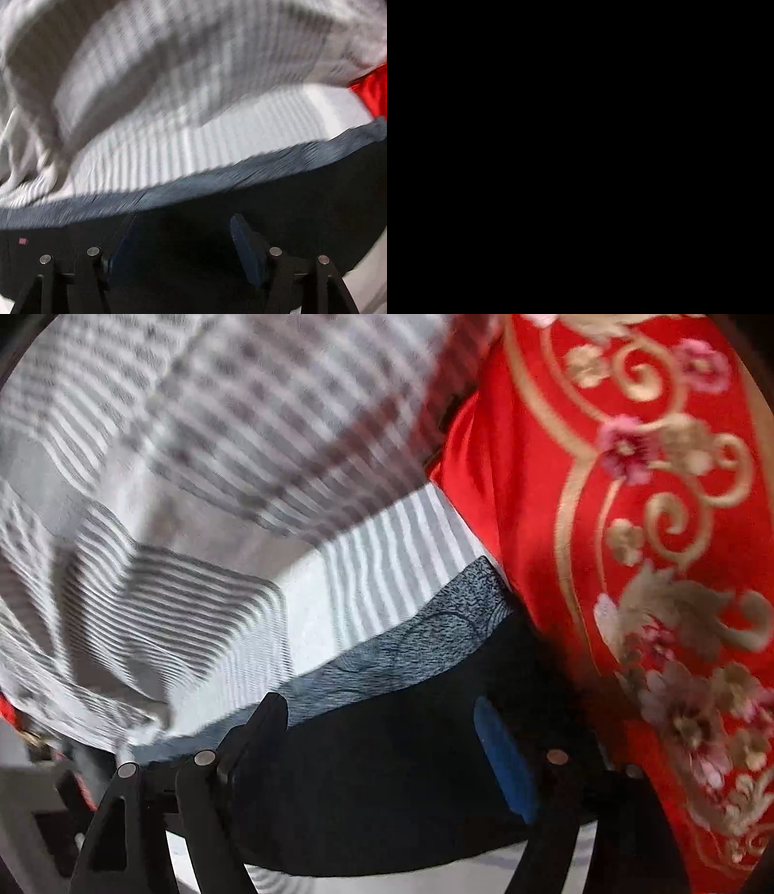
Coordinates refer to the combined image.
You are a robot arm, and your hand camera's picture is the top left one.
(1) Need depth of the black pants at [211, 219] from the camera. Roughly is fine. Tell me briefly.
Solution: About 165 millimeters.
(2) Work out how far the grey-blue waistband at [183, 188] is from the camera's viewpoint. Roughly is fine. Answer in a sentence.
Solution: Its depth is about 180 millimeters.
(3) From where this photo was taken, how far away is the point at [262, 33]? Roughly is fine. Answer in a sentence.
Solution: That's 146 millimeters.
